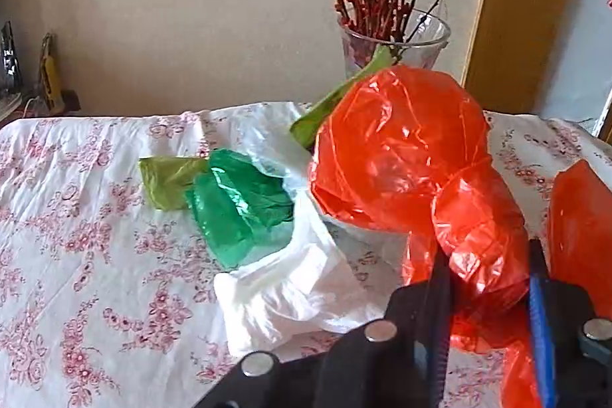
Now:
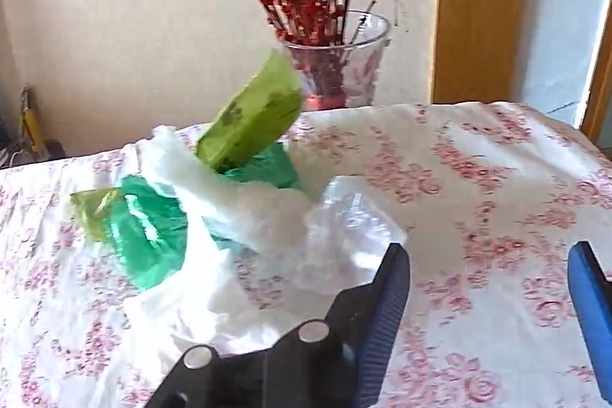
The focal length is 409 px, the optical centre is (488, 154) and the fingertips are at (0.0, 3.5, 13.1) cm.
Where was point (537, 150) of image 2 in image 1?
[587, 166]
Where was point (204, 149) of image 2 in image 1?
[297, 131]
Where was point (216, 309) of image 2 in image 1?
[323, 288]
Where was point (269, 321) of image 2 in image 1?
[372, 301]
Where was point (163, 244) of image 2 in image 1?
[255, 221]
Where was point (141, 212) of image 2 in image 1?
[231, 187]
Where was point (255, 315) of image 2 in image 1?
[361, 295]
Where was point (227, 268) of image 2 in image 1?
[337, 249]
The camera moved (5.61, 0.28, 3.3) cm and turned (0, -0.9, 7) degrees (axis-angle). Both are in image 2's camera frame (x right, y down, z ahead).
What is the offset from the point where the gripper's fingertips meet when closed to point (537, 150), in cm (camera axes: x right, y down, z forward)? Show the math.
Same point in image 1: (587, 166)
Lens distortion: small
Corrected for the turn = (587, 166) rotated by (0, 0.9, -7) degrees = (595, 153)
Disparity in x = 595 − 537 = 58 px
Pixels from centre = 595 − 488 = 107 px
Depth = (focal length × move right − pixels from centre × move ahead) ÷ disparity = (409 × 5.61 − 107 × 3.3) ÷ 58 = (2294.49 − 353.1) ÷ 58 = 1941.39 ÷ 58 = 33.5 cm
Right of the camera = (x − centre x) × depth ÷ focal length = (537 − 488) × 33.5 ÷ 409 = 4.0 cm
Down from the camera = (y − centre y) × depth ÷ focal length = (150 − 154) × 33.5 ÷ 409 = -0.3 cm
Offset = (right, down, depth) − fingertips = (4.0, -0.3, 33.5) − (0.0, 3.5, 13.1) = (4.0, -3.8, 20.4) cm
Would the fingertips close on that exact spot? no
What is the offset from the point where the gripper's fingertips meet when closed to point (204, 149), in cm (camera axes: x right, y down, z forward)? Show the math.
Same point in image 1: (297, 131)
Lens distortion: too large to triangulate
Estimated depth ≈ 20.3 cm
Right of the camera ≈ -17.2 cm
Down from the camera ≈ -0.3 cm
Offset = (right, down, depth) − fingertips = (-17.2, -0.3, 20.3) − (0.0, 3.5, 13.1) = (-17.2, -3.8, 7.2) cm
Would the fingertips close on that exact spot? no
